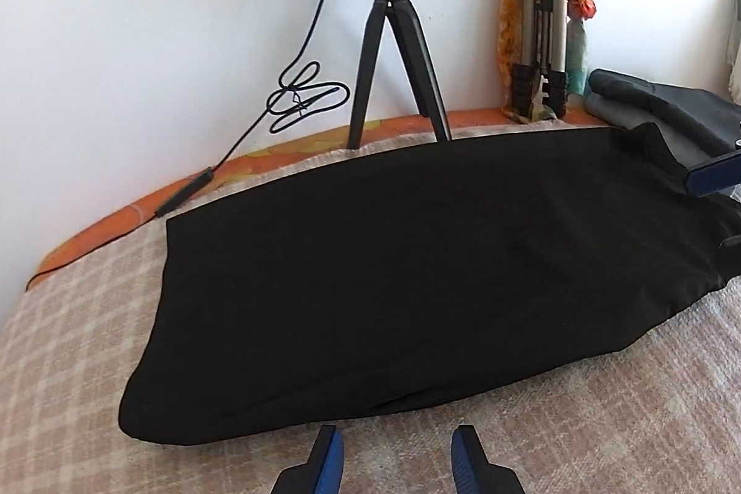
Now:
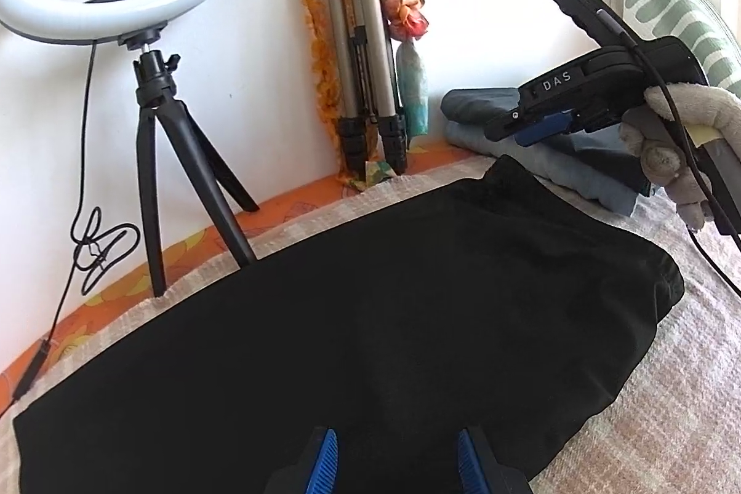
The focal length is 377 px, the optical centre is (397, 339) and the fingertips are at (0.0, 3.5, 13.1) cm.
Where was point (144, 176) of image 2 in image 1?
[367, 53]
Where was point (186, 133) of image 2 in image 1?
[416, 29]
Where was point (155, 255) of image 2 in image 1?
[359, 115]
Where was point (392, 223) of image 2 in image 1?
[558, 145]
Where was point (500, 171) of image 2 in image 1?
[643, 132]
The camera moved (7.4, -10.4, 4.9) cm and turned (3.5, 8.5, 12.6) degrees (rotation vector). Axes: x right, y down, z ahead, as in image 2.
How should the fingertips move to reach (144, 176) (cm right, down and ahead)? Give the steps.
In image 1: (367, 53)
Lens distortion: too large to triangulate
Depth by eye ≈ 22.1 cm
Right of the camera ≈ -19.4 cm
Down from the camera ≈ -12.4 cm
Offset = (right, down, depth) - fingertips = (-19.4, -12.4, 22.1) - (0.0, 3.5, 13.1) = (-19.4, -15.9, 9.0) cm
Is that point where the fingertips would close? no
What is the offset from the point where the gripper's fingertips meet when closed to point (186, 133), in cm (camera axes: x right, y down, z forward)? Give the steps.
In image 1: (416, 29)
Lens distortion: too large to triangulate
Depth by eye ≈ 21.4 cm
Right of the camera ≈ -15.5 cm
Down from the camera ≈ -15.0 cm
Offset = (right, down, depth) - fingertips = (-15.5, -15.0, 21.4) - (0.0, 3.5, 13.1) = (-15.5, -18.5, 8.3) cm
Is that point where the fingertips would close? no
